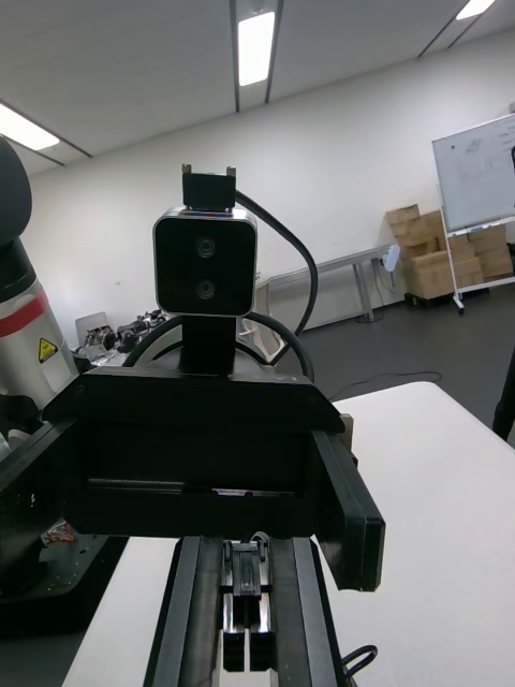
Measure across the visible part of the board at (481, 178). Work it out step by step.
Actual size ≈ 79.4 cm
Edge pixels: (473, 128), (489, 221)
Size in pixels = √((489 − 473)² + (221 − 128)²) = 94 px
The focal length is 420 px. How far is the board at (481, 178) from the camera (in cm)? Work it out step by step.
Depth = focal length × actual size ÷ size in pixels = 420 × 79.4 ÷ 94 = 354.8 cm
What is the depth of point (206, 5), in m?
2.562
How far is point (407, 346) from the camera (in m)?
3.466
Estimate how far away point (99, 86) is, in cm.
314.9
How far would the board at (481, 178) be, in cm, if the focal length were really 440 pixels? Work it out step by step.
Depth = focal length × actual size ÷ size in pixels = 440 × 79.4 ÷ 94 = 371.7 cm
